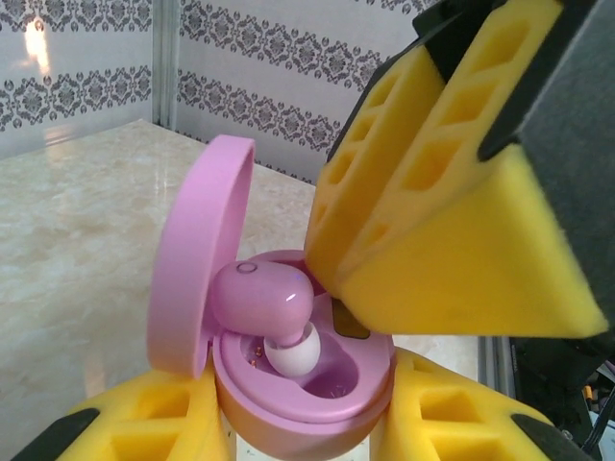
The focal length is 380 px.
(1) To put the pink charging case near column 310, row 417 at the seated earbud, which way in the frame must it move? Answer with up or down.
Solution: up
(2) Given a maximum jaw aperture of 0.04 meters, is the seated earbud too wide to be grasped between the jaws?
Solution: nope
